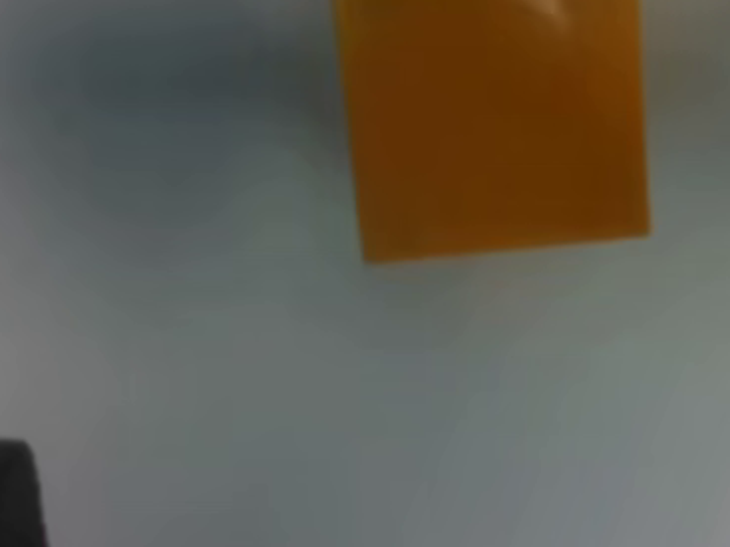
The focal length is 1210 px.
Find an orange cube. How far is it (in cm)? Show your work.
Location: (490, 52)
Edge pixels: (347, 104), (641, 85)
Size in pixels = sqrt((641 - 347)^2 + (104 - 85)^2) = 295 px
Physical size: about 4.2 cm
Distance = focal length * physical size / size in pixels = 1210 * 4.2 / 295 = 17.2 cm
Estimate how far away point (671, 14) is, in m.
0.206
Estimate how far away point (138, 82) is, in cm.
20.6
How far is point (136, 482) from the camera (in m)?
0.225
